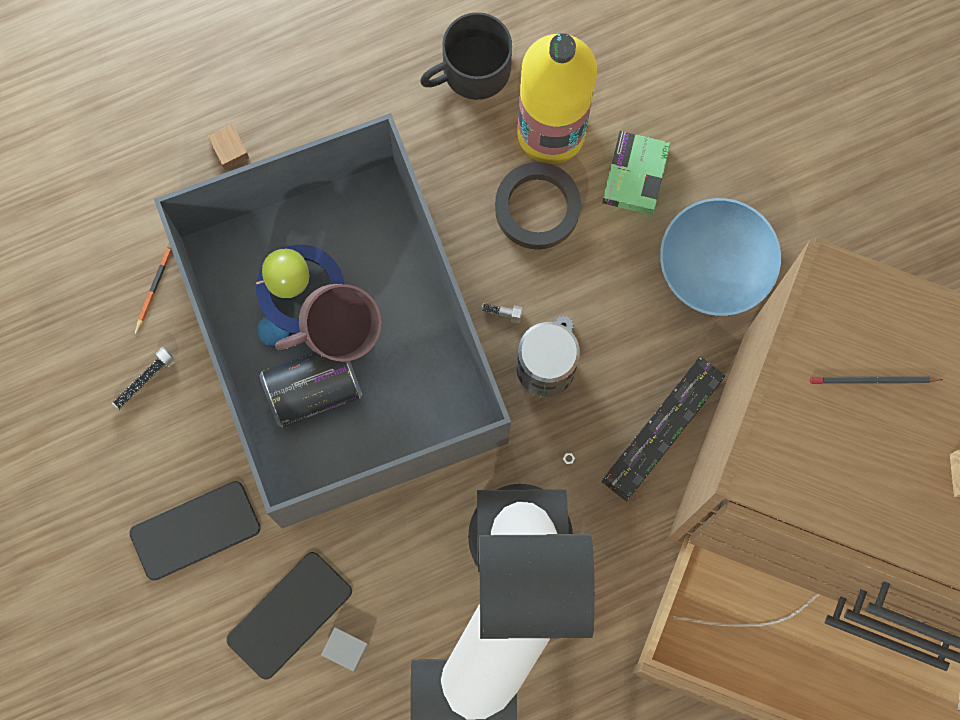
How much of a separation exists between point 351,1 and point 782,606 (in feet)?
3.121

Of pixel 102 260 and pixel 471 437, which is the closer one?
pixel 471 437

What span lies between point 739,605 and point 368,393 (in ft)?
1.730

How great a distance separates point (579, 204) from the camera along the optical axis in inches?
93.84

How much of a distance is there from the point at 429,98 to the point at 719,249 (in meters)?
0.421

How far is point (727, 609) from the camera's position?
2.297 m

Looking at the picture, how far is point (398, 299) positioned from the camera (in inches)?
93.73

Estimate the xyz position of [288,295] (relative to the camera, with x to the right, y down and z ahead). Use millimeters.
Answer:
(-231, -78, 2277)

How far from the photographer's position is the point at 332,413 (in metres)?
2.353

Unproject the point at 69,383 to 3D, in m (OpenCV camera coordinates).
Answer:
(-0.515, 0.029, 2.362)

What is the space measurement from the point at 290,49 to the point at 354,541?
64.5cm

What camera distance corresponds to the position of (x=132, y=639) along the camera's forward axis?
90.62 inches

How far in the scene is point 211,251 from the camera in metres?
2.392

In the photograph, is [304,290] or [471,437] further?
[304,290]

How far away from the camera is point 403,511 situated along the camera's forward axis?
7.653ft

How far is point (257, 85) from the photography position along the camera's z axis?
7.996 ft
